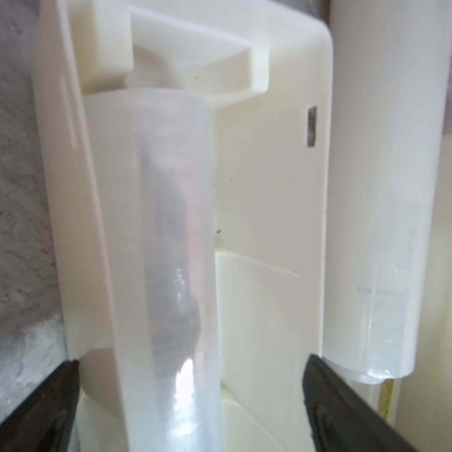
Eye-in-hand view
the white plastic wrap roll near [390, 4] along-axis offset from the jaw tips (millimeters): 121
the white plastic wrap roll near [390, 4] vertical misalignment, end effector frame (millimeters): up by 117
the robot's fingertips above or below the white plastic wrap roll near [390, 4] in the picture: below
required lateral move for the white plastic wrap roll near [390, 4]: right
